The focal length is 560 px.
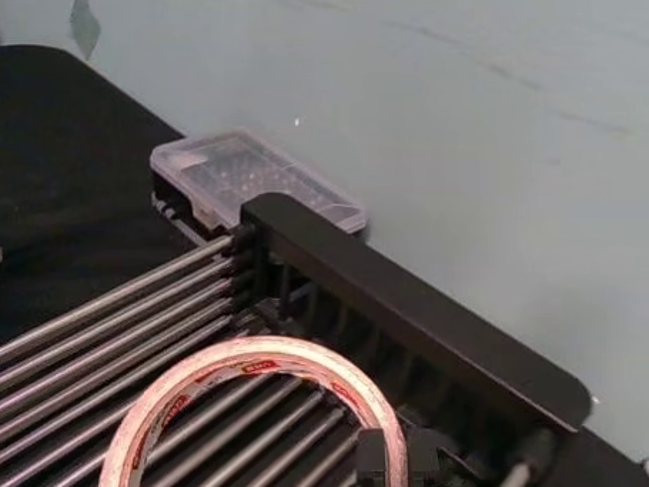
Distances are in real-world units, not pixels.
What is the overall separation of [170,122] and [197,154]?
179 mm

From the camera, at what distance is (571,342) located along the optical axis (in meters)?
0.335

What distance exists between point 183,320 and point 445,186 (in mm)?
185

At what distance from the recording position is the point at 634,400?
1.033 ft

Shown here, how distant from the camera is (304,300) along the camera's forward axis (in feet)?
1.173

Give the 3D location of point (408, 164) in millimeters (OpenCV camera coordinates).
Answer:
(58, -54, 384)

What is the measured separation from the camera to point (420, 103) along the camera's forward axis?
1.179 feet

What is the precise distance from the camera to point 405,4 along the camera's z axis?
13.45 inches

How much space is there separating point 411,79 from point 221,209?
15.6cm

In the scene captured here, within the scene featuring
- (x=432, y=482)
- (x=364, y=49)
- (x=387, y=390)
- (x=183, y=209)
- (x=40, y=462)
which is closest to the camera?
(x=432, y=482)

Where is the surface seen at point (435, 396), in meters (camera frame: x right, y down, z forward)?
(0.058, 0.080, 0.286)

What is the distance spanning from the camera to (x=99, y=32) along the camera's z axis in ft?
2.125

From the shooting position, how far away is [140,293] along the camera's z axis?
0.292m

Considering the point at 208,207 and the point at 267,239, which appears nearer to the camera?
the point at 267,239

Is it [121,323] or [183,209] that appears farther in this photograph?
[183,209]

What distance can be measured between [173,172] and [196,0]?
0.550 ft

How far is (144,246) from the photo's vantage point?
0.430 m
